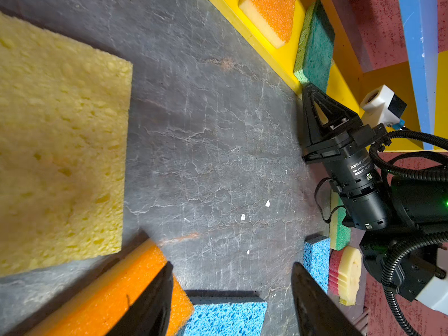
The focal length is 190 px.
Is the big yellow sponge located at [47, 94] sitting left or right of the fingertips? Left
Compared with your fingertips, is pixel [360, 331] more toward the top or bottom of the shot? Bottom
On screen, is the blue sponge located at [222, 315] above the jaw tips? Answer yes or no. No
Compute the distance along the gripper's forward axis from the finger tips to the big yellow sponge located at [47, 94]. Approximately 1.9 inches
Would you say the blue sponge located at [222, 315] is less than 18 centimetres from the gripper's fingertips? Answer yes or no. Yes
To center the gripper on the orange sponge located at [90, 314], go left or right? Left
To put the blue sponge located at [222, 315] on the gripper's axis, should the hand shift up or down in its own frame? Down
